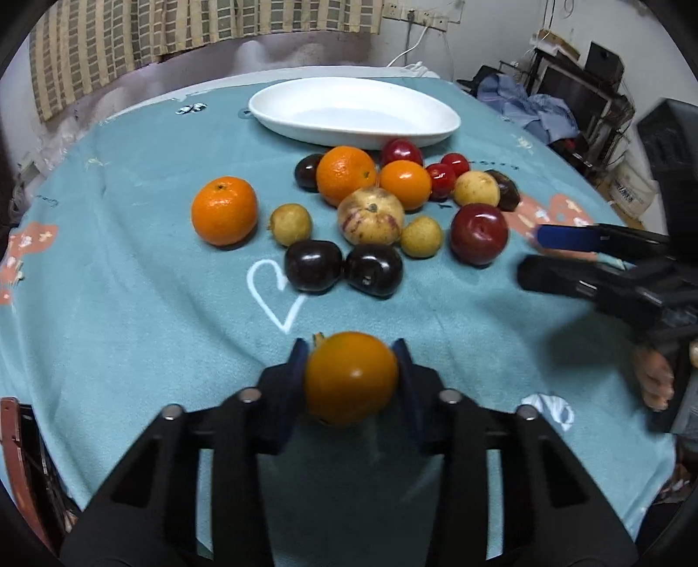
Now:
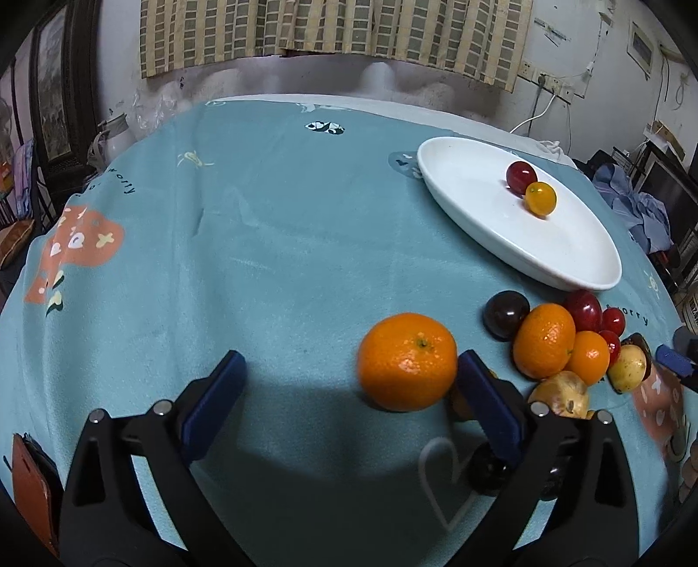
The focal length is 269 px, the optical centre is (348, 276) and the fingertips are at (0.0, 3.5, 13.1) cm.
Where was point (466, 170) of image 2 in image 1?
[300, 99]
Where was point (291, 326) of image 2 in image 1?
[161, 224]
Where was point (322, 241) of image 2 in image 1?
[183, 175]
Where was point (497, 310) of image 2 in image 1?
[300, 168]
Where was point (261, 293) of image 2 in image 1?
[144, 215]
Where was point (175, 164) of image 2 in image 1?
[83, 170]
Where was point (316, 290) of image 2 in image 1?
[178, 201]
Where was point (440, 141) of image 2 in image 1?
[279, 86]
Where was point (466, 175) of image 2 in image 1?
[299, 101]
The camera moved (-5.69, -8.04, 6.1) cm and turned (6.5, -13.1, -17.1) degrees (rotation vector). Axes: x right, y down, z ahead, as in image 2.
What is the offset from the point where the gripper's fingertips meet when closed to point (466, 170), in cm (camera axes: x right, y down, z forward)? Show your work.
Same point in image 1: (300, 99)
Lens distortion: too large to triangulate
Estimated depth ≈ 27.9 cm
Right of the camera ≈ 13.9 cm
Down from the camera ≈ -12.6 cm
From the fingertips = (right, down, depth) - fingertips = (13.9, -12.6, 27.9) - (0.0, 3.5, 13.1) = (13.9, -16.1, 14.8) cm
Is that point where the fingertips would close? no
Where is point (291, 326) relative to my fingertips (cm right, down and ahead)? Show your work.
Same point in image 1: (161, 224)
Lens distortion: too large to triangulate
Estimated depth ≈ 14.0 cm
Right of the camera = (x - centre x) · depth / focal length = (291 - 348) · 14.0 / 269 = -3.0 cm
Down from the camera = (y - centre y) · depth / focal length = (326 - 276) · 14.0 / 269 = 2.6 cm
From the fingertips = (right, down, depth) - fingertips = (-3.0, 2.6, 14.0) - (0.0, 3.5, 13.1) = (-3.0, -0.9, 0.9) cm
Is that point where the fingertips would close? maybe
